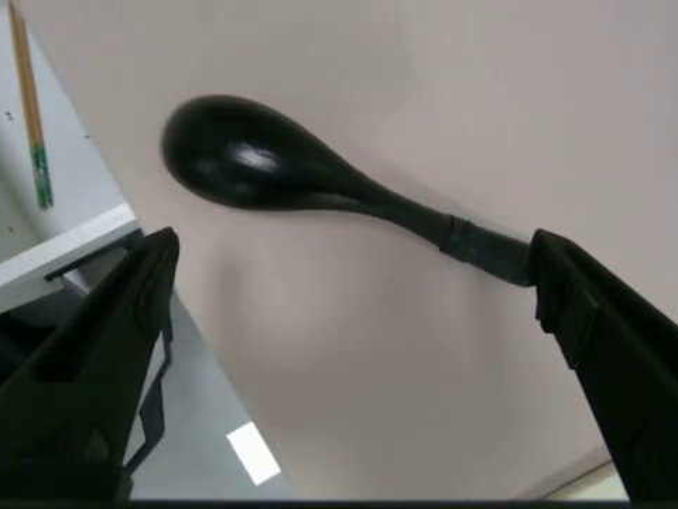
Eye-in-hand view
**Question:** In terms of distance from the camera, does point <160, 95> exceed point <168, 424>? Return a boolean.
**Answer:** false

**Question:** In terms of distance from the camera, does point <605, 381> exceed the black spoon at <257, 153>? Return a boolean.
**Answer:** false

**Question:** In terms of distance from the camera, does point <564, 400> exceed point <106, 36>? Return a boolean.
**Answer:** true

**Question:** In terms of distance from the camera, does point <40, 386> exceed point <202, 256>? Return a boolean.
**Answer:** false

